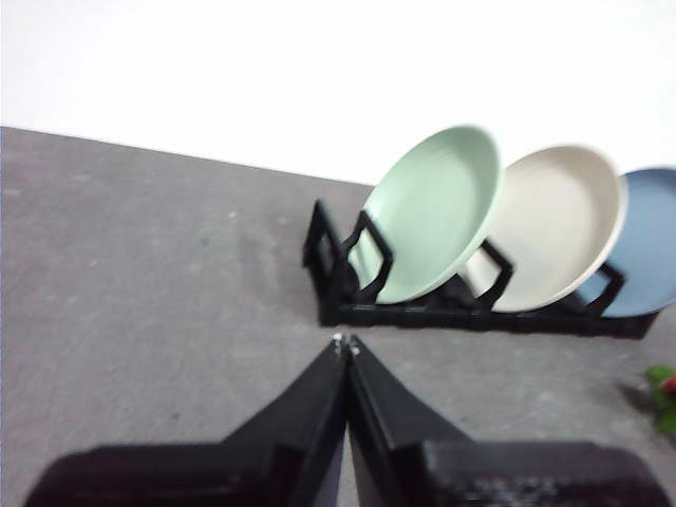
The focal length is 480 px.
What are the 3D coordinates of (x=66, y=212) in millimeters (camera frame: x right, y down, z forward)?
(-299, -44, 516)

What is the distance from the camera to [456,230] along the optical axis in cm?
46.1

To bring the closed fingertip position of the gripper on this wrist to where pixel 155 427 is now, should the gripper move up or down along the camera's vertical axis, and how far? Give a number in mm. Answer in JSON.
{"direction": "down", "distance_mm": 85}

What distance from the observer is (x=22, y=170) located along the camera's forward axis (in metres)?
0.578

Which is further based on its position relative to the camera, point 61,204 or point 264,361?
point 61,204

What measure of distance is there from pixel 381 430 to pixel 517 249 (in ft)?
1.649

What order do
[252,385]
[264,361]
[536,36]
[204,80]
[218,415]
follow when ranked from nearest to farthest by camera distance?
[218,415] → [252,385] → [264,361] → [204,80] → [536,36]

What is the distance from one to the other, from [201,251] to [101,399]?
21.6 centimetres

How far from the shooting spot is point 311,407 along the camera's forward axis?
3.57 inches

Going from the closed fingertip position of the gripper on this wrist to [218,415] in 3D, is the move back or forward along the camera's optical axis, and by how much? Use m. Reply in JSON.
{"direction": "forward", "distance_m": 0.198}

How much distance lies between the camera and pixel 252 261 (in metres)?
0.521

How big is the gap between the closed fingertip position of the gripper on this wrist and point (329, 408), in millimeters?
37

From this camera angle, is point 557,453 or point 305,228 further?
point 305,228

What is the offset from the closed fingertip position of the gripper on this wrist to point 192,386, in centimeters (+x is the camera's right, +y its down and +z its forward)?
(-11.1, 6.9, 21.5)

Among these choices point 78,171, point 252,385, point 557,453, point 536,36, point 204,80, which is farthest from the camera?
point 536,36

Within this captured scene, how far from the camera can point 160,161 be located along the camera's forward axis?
0.707m

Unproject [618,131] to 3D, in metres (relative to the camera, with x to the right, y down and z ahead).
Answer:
(0.497, -0.224, 0.880)

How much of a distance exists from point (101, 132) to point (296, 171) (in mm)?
291

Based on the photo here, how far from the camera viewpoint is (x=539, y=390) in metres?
0.441

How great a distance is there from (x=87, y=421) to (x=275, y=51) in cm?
56.4

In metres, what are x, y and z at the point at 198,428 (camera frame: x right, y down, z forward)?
(-0.097, 0.115, 0.317)

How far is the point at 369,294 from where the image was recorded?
0.463 meters

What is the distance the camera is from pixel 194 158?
74.8cm

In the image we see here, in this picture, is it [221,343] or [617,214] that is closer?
[221,343]

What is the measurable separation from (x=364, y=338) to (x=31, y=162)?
48.2 centimetres

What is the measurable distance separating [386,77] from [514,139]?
0.265 m

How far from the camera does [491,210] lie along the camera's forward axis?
0.411 meters
